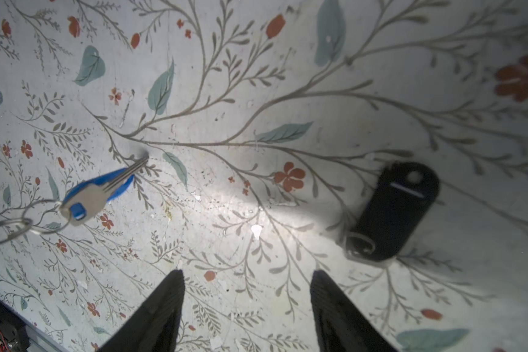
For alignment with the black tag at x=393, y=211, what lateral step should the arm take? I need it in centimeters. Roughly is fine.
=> Right by 7 centimeters
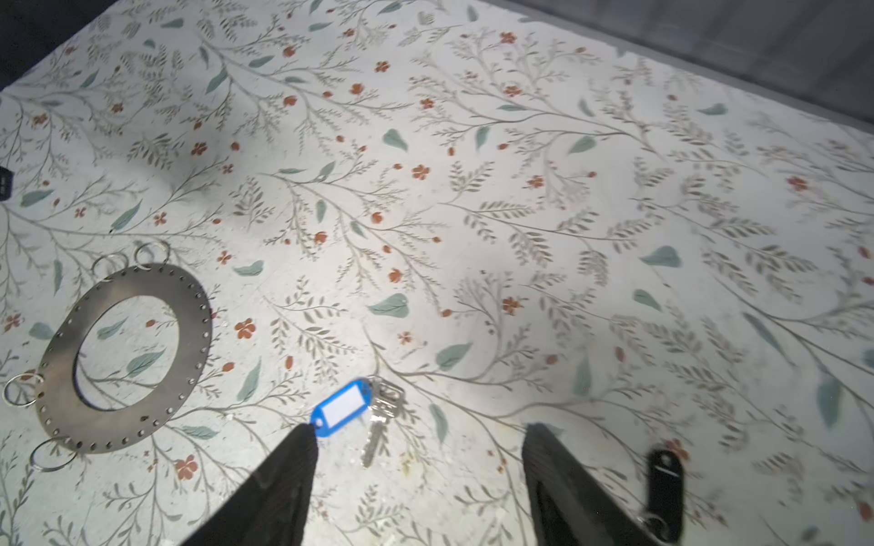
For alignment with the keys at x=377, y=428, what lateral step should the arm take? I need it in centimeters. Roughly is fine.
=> Left by 3 centimeters
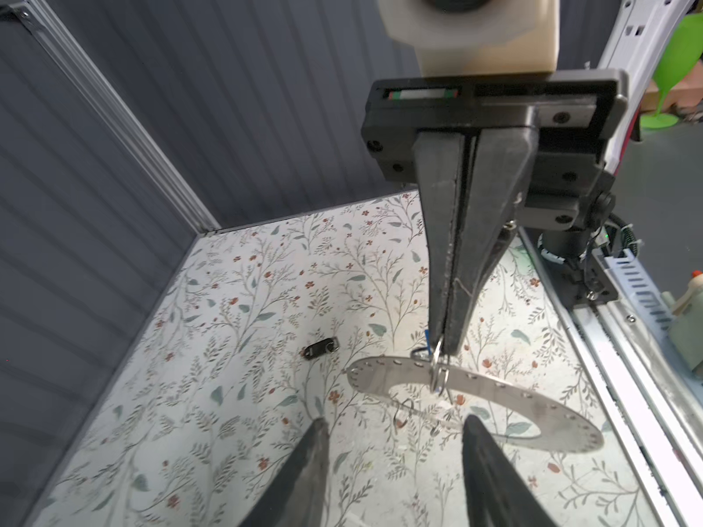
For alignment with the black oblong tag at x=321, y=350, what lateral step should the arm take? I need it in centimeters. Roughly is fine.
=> Left by 10 centimeters
